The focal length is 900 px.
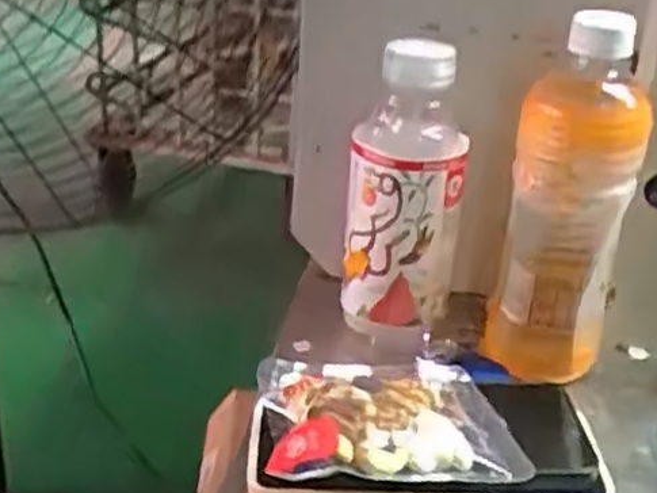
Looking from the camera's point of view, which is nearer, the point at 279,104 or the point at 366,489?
the point at 366,489

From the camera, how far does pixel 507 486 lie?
0.41 m

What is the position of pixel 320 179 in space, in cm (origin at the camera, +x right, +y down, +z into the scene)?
(-0.5, -4.3, 58.4)

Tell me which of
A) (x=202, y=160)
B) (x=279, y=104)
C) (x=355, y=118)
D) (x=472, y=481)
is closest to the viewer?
(x=472, y=481)

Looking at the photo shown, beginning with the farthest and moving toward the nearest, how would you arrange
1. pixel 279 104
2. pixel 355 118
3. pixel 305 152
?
pixel 279 104
pixel 305 152
pixel 355 118

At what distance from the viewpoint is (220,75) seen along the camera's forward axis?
1.94m

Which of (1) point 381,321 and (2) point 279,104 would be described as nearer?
(1) point 381,321

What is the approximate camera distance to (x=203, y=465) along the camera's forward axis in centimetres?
138.7

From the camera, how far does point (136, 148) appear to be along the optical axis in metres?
2.26

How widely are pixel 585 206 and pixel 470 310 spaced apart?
0.14 meters

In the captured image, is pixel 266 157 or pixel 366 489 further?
pixel 266 157

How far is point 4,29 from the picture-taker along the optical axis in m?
0.78

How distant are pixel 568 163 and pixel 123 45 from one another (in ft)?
5.01

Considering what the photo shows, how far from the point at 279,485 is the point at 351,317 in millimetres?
154

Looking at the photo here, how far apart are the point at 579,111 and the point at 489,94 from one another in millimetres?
163

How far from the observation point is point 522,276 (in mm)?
506

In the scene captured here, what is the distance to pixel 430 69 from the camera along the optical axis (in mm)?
492

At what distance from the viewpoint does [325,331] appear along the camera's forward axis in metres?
0.65

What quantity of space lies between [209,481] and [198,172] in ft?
3.03

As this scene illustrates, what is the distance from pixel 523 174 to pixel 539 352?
11.3cm

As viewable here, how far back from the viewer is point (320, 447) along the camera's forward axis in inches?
15.86

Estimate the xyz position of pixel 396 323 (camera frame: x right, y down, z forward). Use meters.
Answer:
(0.040, 0.046, 0.540)

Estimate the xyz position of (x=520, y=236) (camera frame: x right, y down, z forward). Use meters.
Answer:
(0.103, -0.005, 0.492)
